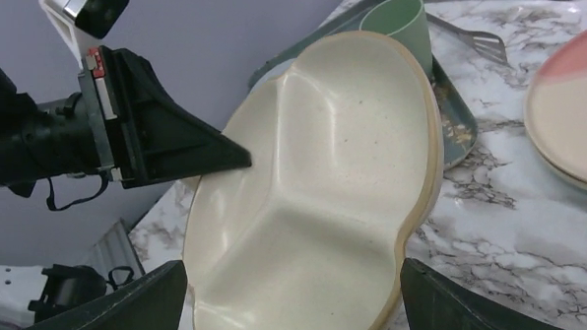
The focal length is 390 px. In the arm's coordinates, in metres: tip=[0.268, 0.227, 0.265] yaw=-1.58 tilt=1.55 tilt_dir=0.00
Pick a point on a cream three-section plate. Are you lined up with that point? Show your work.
Cream three-section plate: at (295, 238)
Spot straight below the gripper: (346, 316)
Offset right in the image ≈ -0.027 m
Offset up in the image ≈ 0.054 m
Image right, in the arm's axes = (cos(yaw), sin(yaw)) = (cos(-1.58), sin(-1.58)) = (-0.009, -1.000)
Image up, in the arm's axes = (-sin(yaw), cos(yaw)) = (1.000, -0.009)
Move = offset right × image right + offset up × image up = -0.027 × (-0.009, -1.000) + 0.054 × (1.000, -0.009) = (0.054, 0.027) m
Goal = tip + move = (0.268, 0.227) + (0.054, 0.027) = (0.322, 0.254) m
Distance to move = √(0.054² + 0.027²) = 0.060 m
Lined up (within 0.02 m)? 0.060 ≥ 0.02, so no
